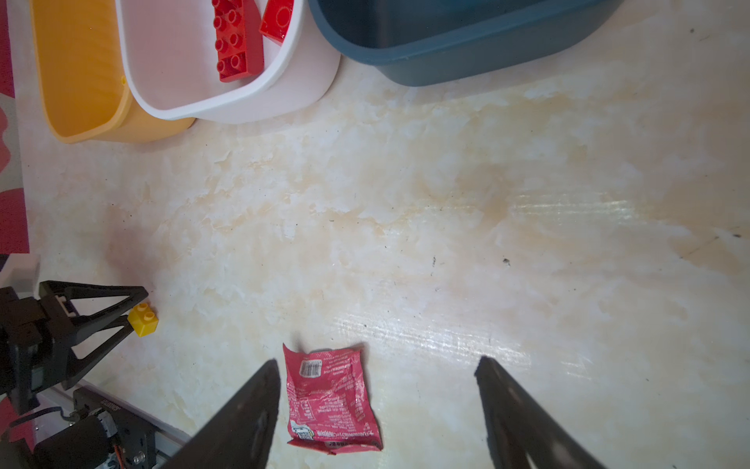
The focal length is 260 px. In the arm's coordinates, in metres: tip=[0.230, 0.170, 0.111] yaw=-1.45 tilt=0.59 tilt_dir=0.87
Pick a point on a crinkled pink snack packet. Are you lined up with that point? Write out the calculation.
Crinkled pink snack packet: at (332, 419)
Where the gripper would land: (434, 294)
Gap right in the image ≈ -0.076 m
Gap up in the image ≈ -0.098 m
Image right, in the arm's axes = (cos(yaw), sin(yaw)) = (cos(-1.45), sin(-1.45)) = (0.121, -0.993)
Image up, in the arm's axes = (-sin(yaw), cos(yaw)) = (0.993, 0.121)
Move = gap right * image right + gap up * image up = -0.076 * (0.121, -0.993) + (-0.098) * (0.993, 0.121) = (-0.107, 0.064) m
Goal = tip + move = (0.230, 0.170) + (-0.107, 0.064) = (0.123, 0.234) m
Length of the move = sqrt((-0.107)^2 + 0.064^2) = 0.125 m
Lined up (within 0.02 m)? 0.125 >= 0.02, so no
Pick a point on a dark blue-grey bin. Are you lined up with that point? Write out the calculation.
Dark blue-grey bin: at (428, 41)
Where the gripper would land: (434, 294)
Gap right in the image ≈ 0.011 m, after correcting for the viewing angle (in raw pixels, the point is left of the landing spot)
Gap up in the image ≈ 0.122 m
Image right, in the arm's axes = (cos(yaw), sin(yaw)) = (cos(-1.45), sin(-1.45)) = (0.121, -0.993)
Image up, in the arm's axes = (-sin(yaw), cos(yaw)) = (0.993, 0.121)
Move = gap right * image right + gap up * image up = 0.011 * (0.121, -0.993) + 0.122 * (0.993, 0.121) = (0.122, 0.004) m
Goal = tip + move = (0.230, 0.170) + (0.122, 0.004) = (0.352, 0.174) m
Length of the move = sqrt(0.122^2 + 0.004^2) = 0.122 m
Lined up (within 0.02 m)? 0.122 >= 0.02, so no
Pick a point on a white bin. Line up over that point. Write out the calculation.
White bin: at (168, 34)
Where the gripper would land: (434, 294)
Gap right in the image ≈ -0.213 m
Gap up in the image ≈ 0.191 m
Image right, in the arm's axes = (cos(yaw), sin(yaw)) = (cos(-1.45), sin(-1.45)) = (0.121, -0.993)
Image up, in the arm's axes = (-sin(yaw), cos(yaw)) = (0.993, 0.121)
Move = gap right * image right + gap up * image up = -0.213 * (0.121, -0.993) + 0.191 * (0.993, 0.121) = (0.164, 0.235) m
Goal = tip + move = (0.230, 0.170) + (0.164, 0.235) = (0.394, 0.405) m
Length of the move = sqrt(0.164^2 + 0.235^2) = 0.287 m
Lined up already (within 0.02 m)? 0.287 >= 0.02, so no
